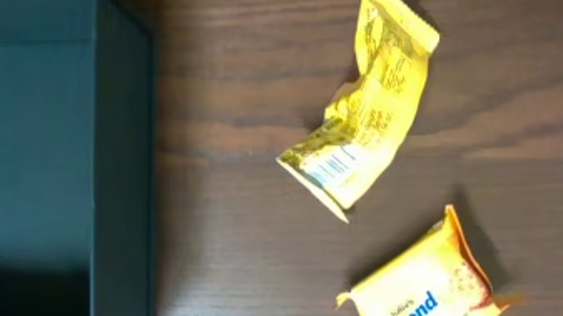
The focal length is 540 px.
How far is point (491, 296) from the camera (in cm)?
26.7
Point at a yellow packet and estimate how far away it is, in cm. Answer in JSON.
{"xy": [343, 158], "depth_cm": 26.3}
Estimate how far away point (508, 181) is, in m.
0.285
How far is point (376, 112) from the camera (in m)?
0.261
